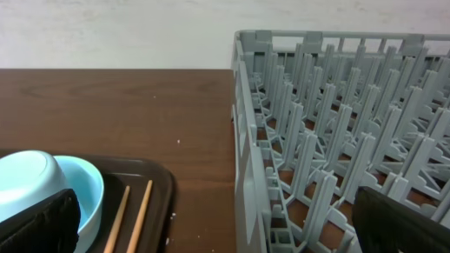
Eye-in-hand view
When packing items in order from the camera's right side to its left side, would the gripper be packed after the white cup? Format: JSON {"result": "no"}
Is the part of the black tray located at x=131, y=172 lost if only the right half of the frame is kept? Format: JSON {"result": "yes"}
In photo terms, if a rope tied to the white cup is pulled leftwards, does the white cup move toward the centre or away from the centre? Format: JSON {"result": "away from the centre"}
